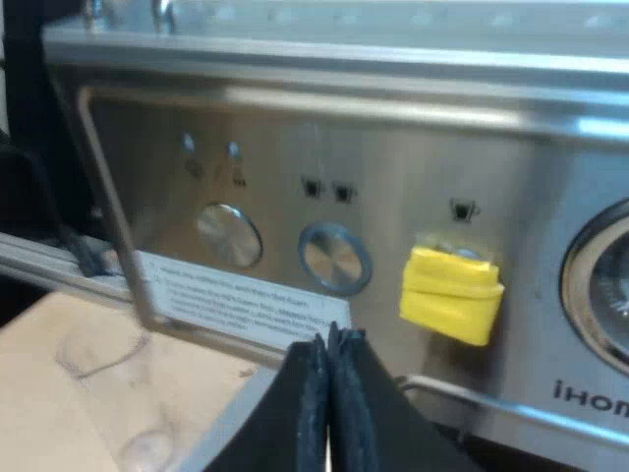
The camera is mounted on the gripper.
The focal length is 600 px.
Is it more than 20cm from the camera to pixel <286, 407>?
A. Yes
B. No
B. No

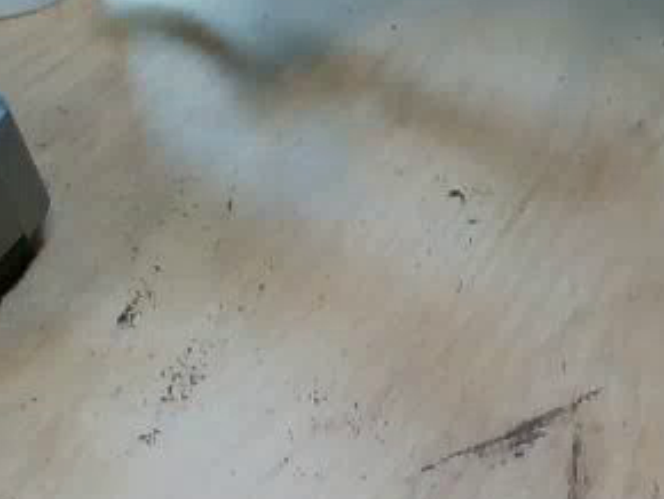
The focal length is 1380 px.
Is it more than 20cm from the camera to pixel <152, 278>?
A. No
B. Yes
B. Yes

